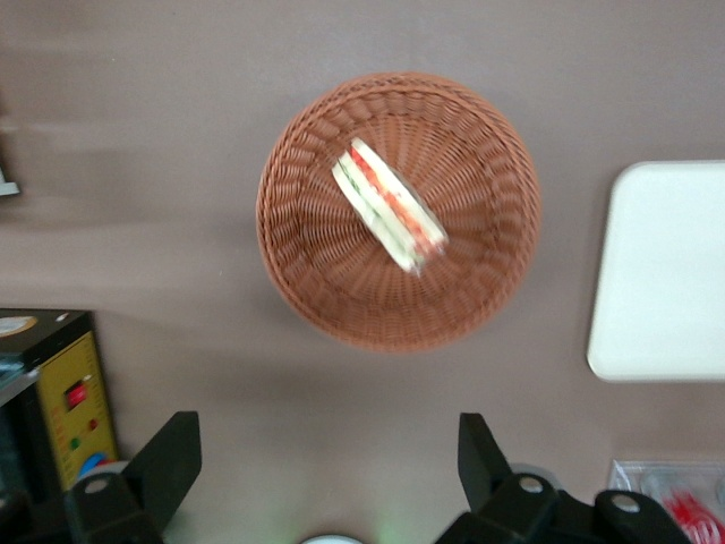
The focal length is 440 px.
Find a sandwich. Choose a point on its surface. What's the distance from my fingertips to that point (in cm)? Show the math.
Where the fingertips would meet: pixel (333, 418), depth ≈ 16.3 cm
Sandwich: pixel (390, 218), depth ≈ 40.9 cm
Forward = object depth - fingertip depth = 40.9 - 16.3 = 24.6 cm
Right of the fingertips ≈ 3.5 cm
Down from the fingertips ≈ -10.8 cm
Total distance = √(forward² + right² + down²) = √(24.6² + 3.5² + (-10.8)²) = 27.1 cm
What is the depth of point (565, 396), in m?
0.577
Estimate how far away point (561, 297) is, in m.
0.537
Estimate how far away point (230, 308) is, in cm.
54.9
